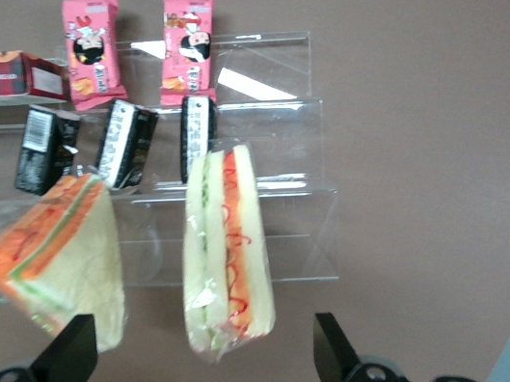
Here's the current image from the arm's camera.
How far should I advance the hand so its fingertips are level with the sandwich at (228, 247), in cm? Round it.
~8 cm
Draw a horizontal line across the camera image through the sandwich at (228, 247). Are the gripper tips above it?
no
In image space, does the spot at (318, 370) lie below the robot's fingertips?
yes
